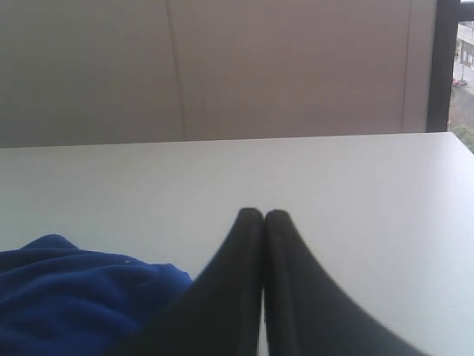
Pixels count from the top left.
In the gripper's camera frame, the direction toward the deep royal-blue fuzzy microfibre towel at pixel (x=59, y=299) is down.
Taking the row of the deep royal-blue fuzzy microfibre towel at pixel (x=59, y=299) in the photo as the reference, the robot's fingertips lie above it.
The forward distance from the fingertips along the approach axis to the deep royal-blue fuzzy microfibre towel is 21.7 cm.
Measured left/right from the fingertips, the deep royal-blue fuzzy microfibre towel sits 18.2 cm left.
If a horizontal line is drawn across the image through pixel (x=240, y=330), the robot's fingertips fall above it.
